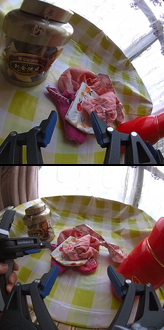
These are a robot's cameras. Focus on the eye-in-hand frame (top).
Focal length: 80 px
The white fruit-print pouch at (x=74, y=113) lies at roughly 16 cm from the camera.
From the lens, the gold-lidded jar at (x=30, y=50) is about 10 cm away.
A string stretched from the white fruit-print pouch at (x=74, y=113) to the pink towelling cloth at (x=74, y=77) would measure 11 cm.
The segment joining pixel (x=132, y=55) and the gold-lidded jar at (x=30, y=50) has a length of 65 cm.
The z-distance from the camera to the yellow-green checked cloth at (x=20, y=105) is 13 cm.
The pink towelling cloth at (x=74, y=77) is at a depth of 24 cm.
